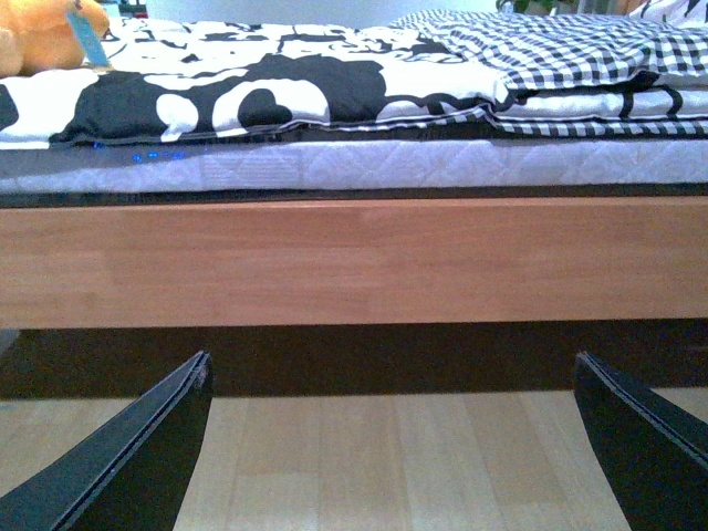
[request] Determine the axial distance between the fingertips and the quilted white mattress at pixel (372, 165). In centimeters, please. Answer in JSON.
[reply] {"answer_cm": 40.9}
